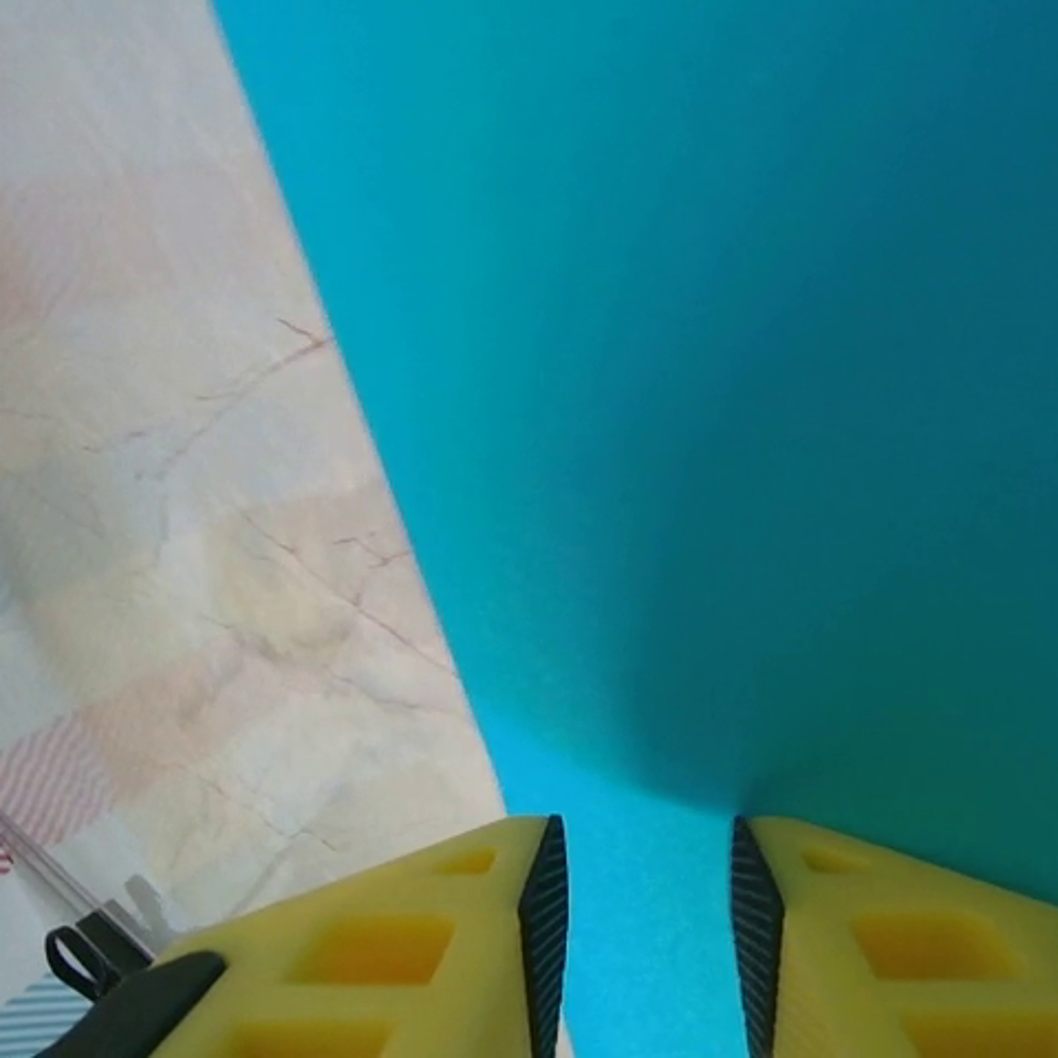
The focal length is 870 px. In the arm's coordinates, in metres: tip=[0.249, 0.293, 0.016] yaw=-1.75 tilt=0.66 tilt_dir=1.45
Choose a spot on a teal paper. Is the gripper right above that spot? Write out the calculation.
Teal paper: at (854, 373)
Where the gripper would land: (685, 820)
Gap right in the picture ≈ 0.014 m
Gap up in the picture ≈ 0.055 m
Picture right, in the arm's axes = (cos(yaw), sin(yaw)) = (cos(-1.75), sin(-1.75)) = (-0.178, -0.984)
Picture up, in the arm's axes = (-sin(yaw), cos(yaw)) = (0.984, -0.178)
Move = gap right × picture right + gap up × picture up = 0.014 × (-0.178, -0.984) + 0.055 × (0.984, -0.178) = (0.052, -0.024) m
Goal = tip + move = (0.249, 0.293) + (0.052, -0.024) = (0.301, 0.269) m
Length of the move = √(0.052² + (-0.024)²) = 0.057 m
Lined up (within 0.02 m)? 0.057 ≥ 0.02, so no
